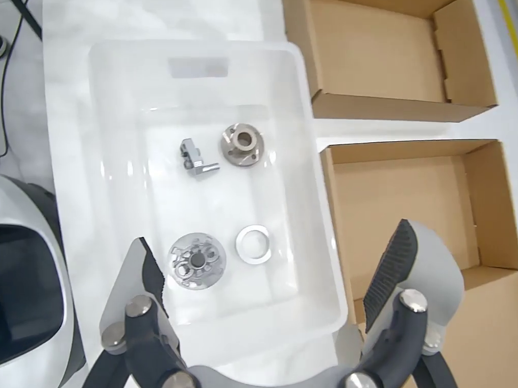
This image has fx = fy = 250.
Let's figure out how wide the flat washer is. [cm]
4.3

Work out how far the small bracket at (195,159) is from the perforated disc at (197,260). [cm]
11.9

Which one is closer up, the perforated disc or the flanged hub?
perforated disc

